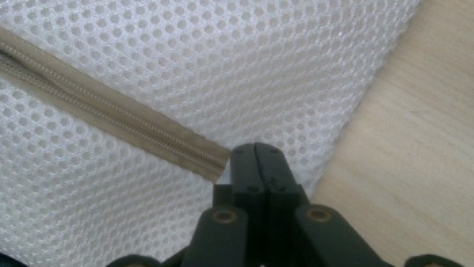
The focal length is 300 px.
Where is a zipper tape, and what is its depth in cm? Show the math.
Location: (145, 130)
Edge pixels: (65, 109), (84, 74)
Span in the image = √((84 - 65)² + (109 - 74)²) = 40 px
Actual span ≈ 1.6 cm
Depth = focal length × actual span / span in the image = 300 × 1.6 / 40 = 12.0 cm
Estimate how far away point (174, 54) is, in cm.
11.4
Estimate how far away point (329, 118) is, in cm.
11.3
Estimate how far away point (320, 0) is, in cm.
10.9
